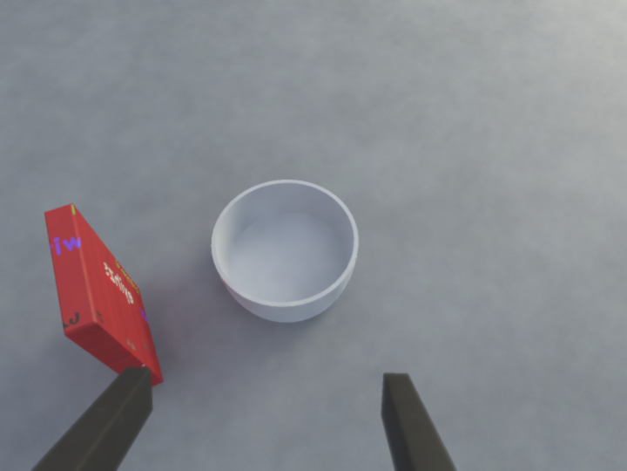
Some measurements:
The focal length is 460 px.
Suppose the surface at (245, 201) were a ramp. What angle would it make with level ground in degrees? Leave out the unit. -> 88
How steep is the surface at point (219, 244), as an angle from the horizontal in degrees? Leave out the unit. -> 86
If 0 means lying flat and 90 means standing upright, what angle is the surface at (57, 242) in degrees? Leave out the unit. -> 0
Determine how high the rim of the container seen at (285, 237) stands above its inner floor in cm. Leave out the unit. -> 3
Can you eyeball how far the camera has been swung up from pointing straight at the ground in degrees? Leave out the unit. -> 31
